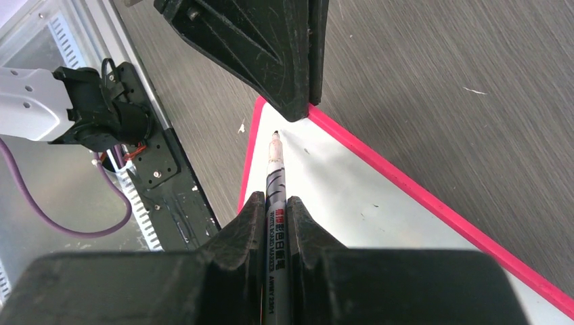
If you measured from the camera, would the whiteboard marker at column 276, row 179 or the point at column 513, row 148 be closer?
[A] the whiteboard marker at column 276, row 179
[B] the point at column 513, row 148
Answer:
[A] the whiteboard marker at column 276, row 179
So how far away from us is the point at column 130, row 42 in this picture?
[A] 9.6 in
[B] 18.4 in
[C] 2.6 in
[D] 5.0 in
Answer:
[B] 18.4 in
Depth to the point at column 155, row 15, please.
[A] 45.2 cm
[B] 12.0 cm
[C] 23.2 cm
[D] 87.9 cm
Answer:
[A] 45.2 cm
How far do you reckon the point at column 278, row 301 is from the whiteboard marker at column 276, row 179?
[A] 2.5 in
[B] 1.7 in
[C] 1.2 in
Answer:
[A] 2.5 in
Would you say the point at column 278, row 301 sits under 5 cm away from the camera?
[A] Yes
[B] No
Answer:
[B] No
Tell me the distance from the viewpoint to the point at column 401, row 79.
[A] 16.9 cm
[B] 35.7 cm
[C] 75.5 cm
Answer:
[B] 35.7 cm
